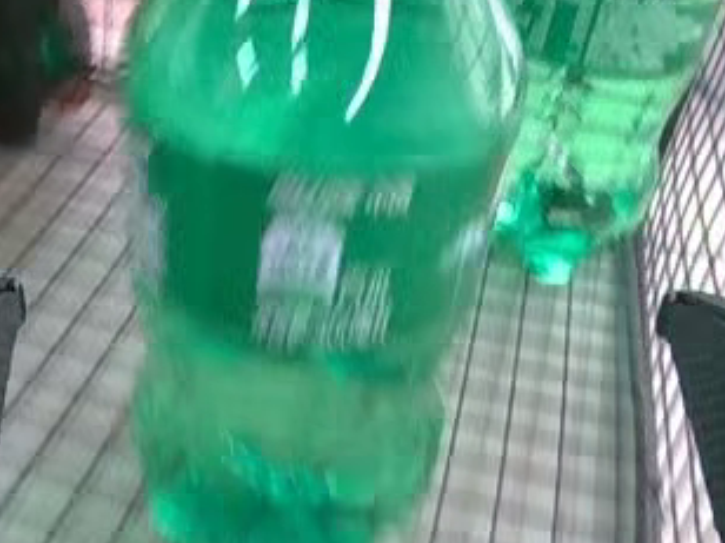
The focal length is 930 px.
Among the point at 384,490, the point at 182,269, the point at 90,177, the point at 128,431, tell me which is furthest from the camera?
the point at 90,177

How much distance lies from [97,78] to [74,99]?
0.084 ft

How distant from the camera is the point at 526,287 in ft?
0.957

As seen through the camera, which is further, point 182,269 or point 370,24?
point 182,269

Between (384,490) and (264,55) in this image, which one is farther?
(384,490)

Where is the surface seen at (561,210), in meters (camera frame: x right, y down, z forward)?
(0.057, -0.018, 0.281)

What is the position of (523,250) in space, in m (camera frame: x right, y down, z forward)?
(0.048, -0.007, 0.290)

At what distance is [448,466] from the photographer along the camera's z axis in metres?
0.232

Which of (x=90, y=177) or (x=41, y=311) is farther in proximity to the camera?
(x=90, y=177)

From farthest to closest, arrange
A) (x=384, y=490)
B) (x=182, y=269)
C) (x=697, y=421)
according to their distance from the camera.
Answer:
(x=384, y=490)
(x=182, y=269)
(x=697, y=421)

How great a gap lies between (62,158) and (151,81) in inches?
7.23

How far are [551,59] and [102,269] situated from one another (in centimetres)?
13.7

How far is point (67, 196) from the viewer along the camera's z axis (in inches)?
11.42

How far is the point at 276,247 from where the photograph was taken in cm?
13.6

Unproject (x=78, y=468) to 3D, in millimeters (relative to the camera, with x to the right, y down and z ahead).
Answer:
(-66, 46, 209)

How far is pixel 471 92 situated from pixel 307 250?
1.26 inches

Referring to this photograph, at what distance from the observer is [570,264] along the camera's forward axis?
11.63 inches

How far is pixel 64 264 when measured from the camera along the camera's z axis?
264 mm

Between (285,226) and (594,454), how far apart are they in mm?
140

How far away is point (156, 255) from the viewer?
0.150 metres

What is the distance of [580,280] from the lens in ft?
0.977

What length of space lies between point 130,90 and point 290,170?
0.106 ft

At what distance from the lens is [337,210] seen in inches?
5.18
